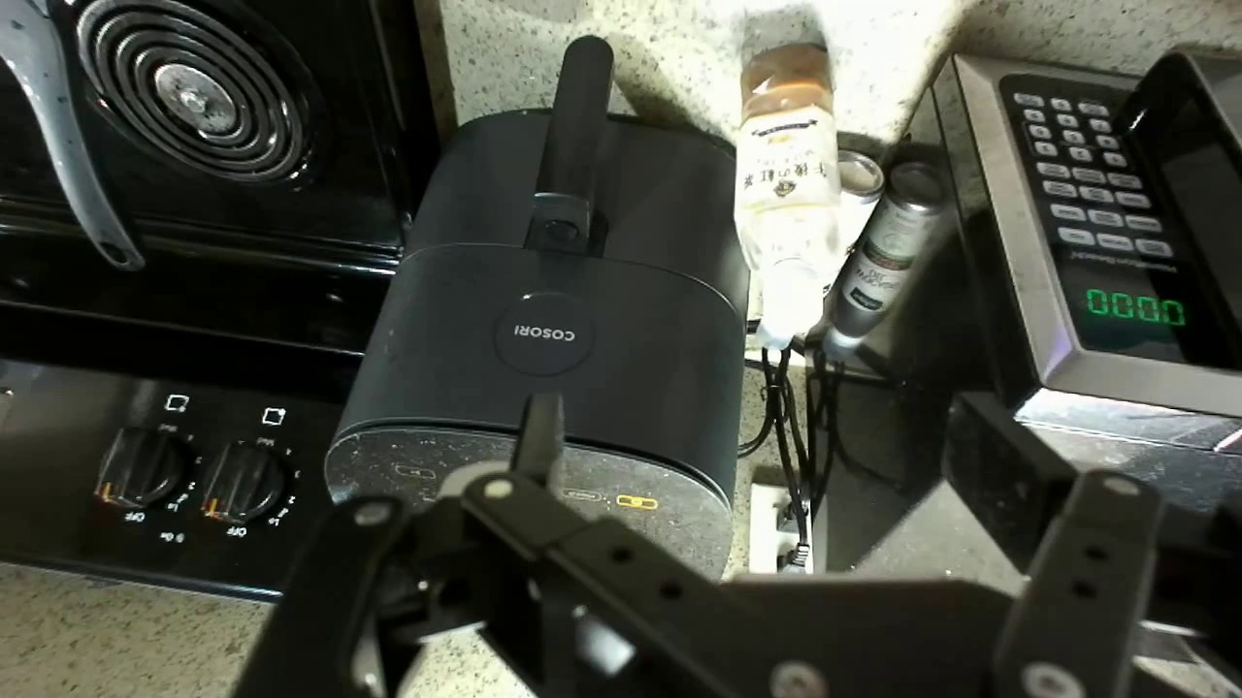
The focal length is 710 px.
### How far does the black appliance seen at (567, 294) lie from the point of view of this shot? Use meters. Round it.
0.43

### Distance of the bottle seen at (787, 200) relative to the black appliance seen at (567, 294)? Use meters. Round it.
0.14

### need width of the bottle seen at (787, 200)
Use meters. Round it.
0.06

